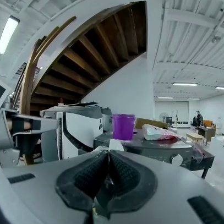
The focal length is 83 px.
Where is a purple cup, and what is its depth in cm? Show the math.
Pixel: (123, 126)
Edge pixels: (112, 127), (134, 127)
Size in pixels = 134 - 112 = 22 px
Actual size ~ 13.8 cm
Depth = focal length * actual size / size in pixels = 83 * 13.8 / 22 = 52.1 cm
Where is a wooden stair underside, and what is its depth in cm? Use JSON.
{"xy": [99, 55], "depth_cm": 133.7}
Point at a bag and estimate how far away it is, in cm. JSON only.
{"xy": [159, 133], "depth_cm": 49.3}
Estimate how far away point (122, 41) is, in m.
1.19
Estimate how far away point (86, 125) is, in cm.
73.7
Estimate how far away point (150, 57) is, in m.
1.69
